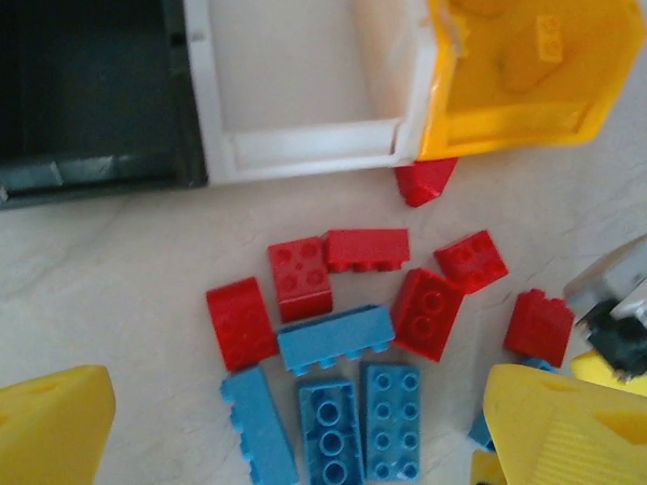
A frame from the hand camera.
<question>Which should be considered farther from the gripper's fingertips, the black bin at (65, 75) or the red bricks?</question>
<answer>The black bin</answer>
<question>Select the object farther from the gripper's fingertips: the yellow bin at (518, 119) or the white bin at (302, 142).</question>
<answer>The yellow bin</answer>
